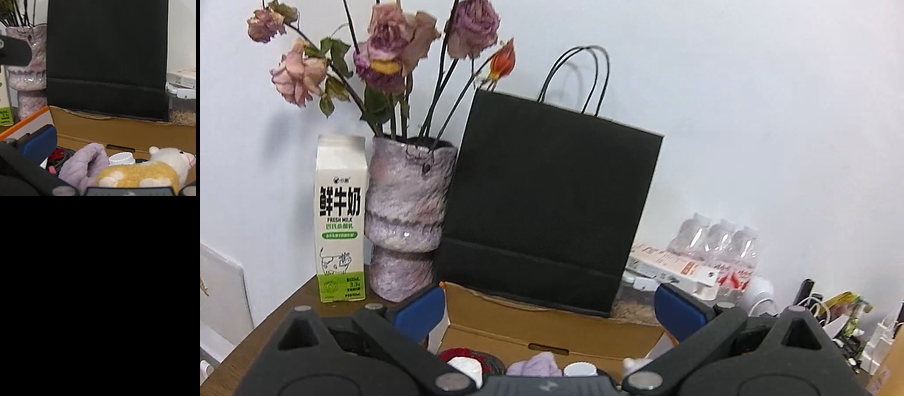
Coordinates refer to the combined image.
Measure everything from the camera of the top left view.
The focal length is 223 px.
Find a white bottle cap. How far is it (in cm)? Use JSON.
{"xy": [120, 158], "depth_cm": 32.0}
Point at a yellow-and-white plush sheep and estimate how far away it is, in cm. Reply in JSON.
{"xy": [153, 170], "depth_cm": 22.9}
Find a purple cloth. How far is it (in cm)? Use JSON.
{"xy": [85, 164], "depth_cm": 28.7}
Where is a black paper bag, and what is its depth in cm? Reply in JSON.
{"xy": [107, 50], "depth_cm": 42.2}
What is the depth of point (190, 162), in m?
0.27
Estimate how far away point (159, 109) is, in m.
0.42
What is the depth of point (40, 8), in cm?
55.4
